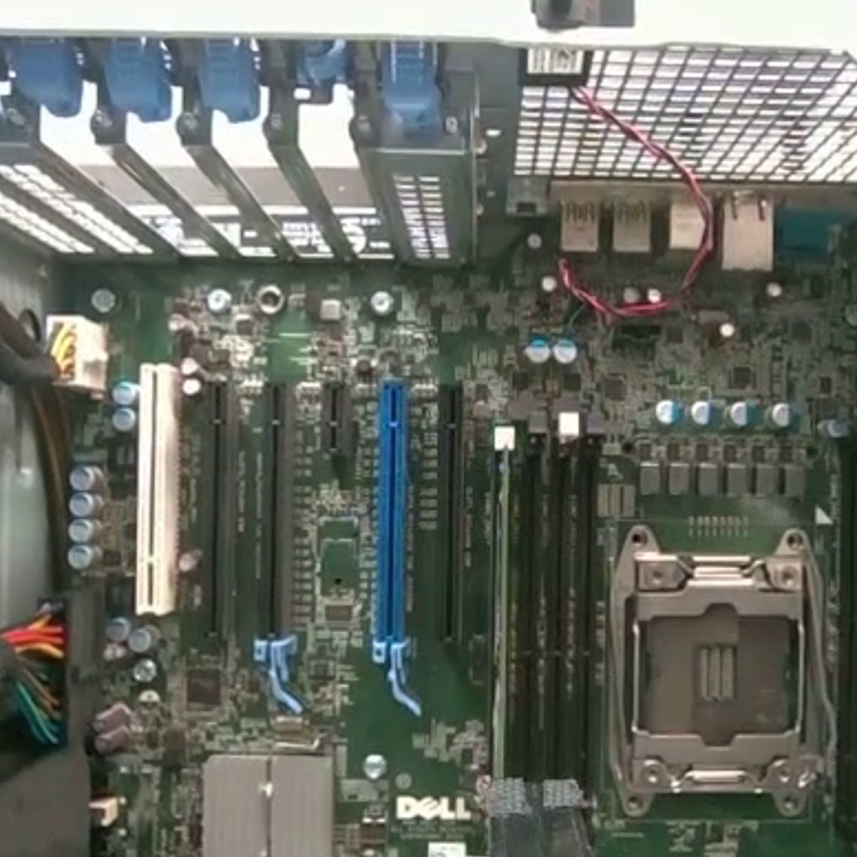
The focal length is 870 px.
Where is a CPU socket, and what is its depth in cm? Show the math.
Position in the image: (714, 637)
Edges: (716, 555), (716, 791)
Span in pixels = 791 - 555 = 236 px
Real span: about 8.4 cm
Distance = focal length * real span / span in pixels = 870 * 8.4 / 236 = 31.0 cm
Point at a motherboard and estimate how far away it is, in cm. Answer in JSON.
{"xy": [478, 528], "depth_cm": 31.2}
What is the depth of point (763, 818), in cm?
31.1
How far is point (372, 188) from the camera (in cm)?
23.0
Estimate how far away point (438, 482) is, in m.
0.306
